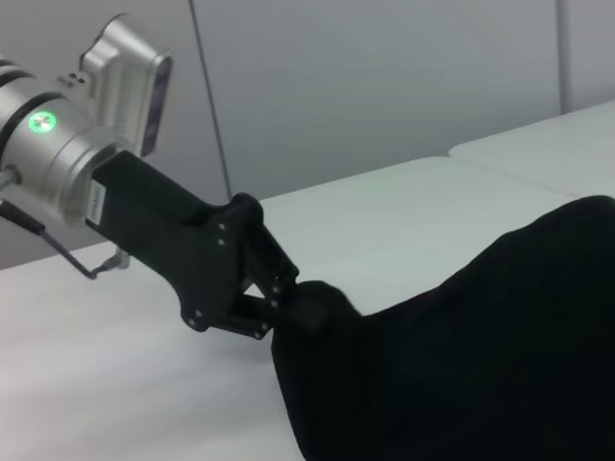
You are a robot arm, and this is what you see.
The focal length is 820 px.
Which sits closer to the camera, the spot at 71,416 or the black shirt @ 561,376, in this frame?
black shirt @ 561,376
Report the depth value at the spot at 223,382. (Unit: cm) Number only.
47.1
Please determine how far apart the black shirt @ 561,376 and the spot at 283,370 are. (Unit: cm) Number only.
14.6
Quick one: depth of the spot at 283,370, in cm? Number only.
44.9
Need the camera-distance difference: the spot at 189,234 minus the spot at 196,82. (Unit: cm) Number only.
-39.4
